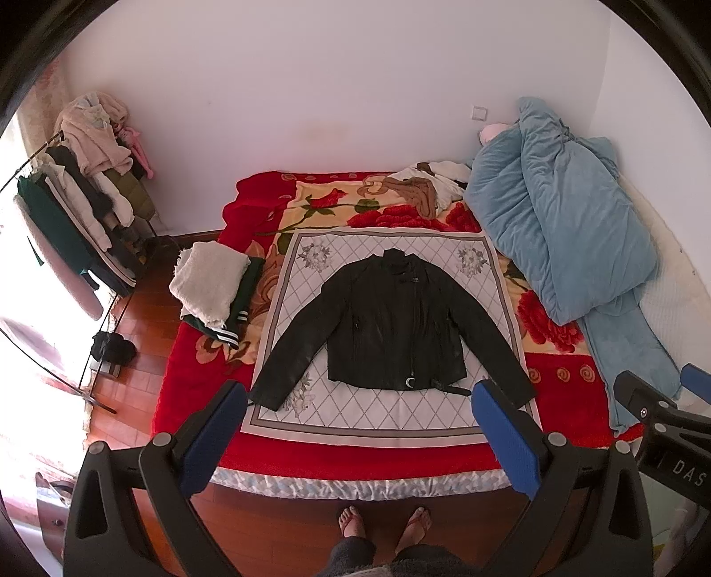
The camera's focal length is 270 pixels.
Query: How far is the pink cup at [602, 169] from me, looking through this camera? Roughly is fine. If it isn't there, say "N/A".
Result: N/A
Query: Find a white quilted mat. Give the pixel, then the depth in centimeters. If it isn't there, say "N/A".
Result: [365, 413], 79 cm
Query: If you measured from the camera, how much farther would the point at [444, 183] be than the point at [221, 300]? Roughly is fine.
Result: about 42 cm
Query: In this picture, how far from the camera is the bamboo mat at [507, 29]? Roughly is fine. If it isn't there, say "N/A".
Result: N/A
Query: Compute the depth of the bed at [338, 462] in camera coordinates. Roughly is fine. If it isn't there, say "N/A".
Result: about 70 cm
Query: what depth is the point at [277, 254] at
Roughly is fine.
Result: about 118 cm
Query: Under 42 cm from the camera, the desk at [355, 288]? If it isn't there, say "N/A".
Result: N/A
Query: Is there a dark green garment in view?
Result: yes
